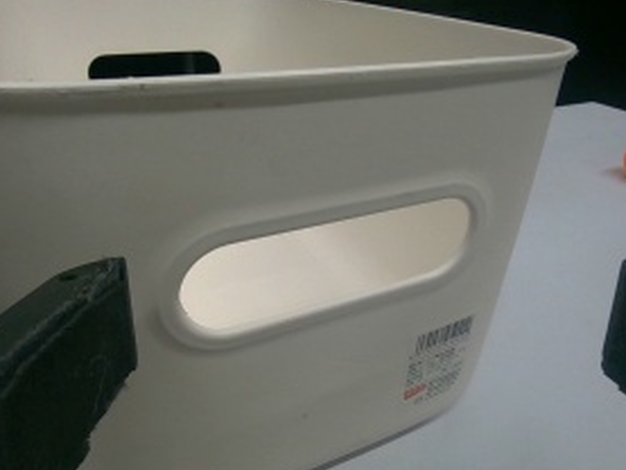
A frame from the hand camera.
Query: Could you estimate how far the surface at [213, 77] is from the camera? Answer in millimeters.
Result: 100 millimeters.
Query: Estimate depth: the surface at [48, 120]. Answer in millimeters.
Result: 92 millimeters.
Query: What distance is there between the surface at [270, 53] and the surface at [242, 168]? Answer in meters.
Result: 0.248 meters.
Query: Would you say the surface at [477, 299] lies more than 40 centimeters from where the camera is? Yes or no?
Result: No.
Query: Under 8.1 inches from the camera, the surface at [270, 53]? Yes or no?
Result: No.
